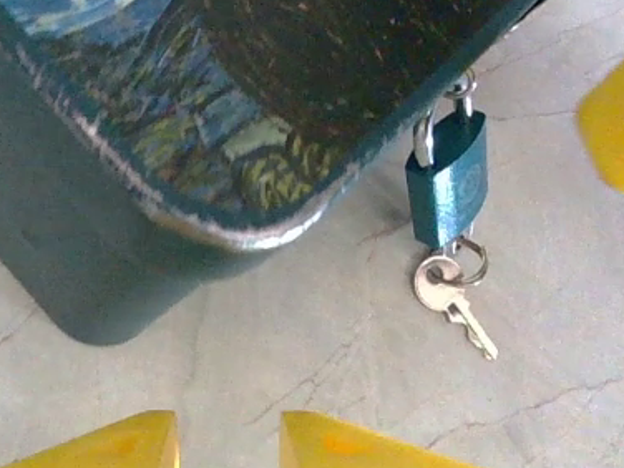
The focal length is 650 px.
Prompt: With 12 o'clock as straight ahead, which is closer to the direction of the small key located at (445, 297) for a viewer at the camera looking where it looks: 9 o'clock or 3 o'clock?
Response: 3 o'clock.

Prompt: If this photo were placed immediately to the right of another photo, would the small key located at (445, 297) be closer to the join than to this photo's outer edge?
Response: No.

Prompt: If you crop this photo a little at a time from the top edge, which of the small key located at (445, 297) or the small padlock located at (445, 168) gets cut off first?
Response: The small padlock.

Prompt: To reach the small padlock located at (445, 168) from the image centre, should the gripper move towards or away from the image's right edge?
Response: Towards.

